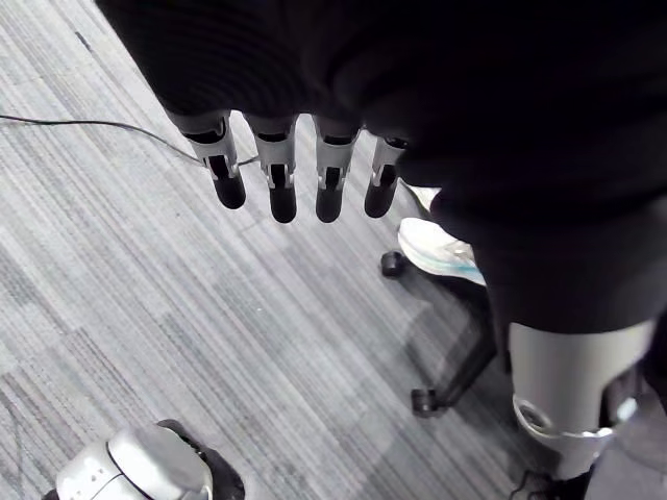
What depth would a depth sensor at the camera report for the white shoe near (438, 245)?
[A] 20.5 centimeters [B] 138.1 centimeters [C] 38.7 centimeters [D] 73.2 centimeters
[D] 73.2 centimeters
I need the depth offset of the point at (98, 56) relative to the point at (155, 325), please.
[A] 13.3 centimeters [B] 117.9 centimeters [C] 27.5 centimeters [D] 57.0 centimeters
[A] 13.3 centimeters
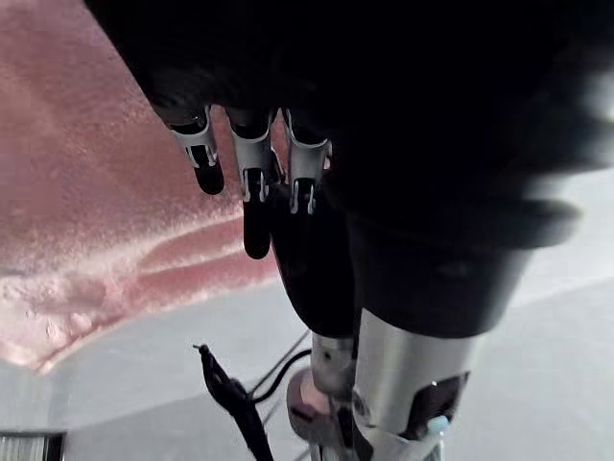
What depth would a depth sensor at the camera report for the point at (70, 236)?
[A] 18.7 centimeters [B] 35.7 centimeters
[A] 18.7 centimeters
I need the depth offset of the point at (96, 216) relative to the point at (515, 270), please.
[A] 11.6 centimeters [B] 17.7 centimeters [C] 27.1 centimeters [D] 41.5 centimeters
[A] 11.6 centimeters
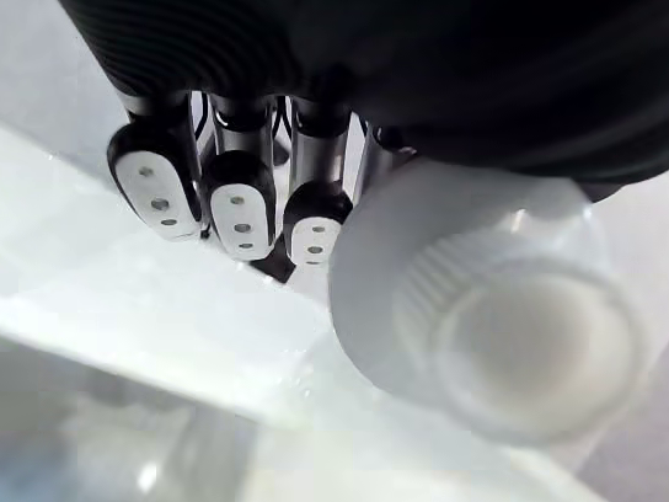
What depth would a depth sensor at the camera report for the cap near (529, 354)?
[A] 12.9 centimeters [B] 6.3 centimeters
[B] 6.3 centimeters
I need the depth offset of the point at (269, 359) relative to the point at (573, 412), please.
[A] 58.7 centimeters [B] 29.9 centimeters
[B] 29.9 centimeters
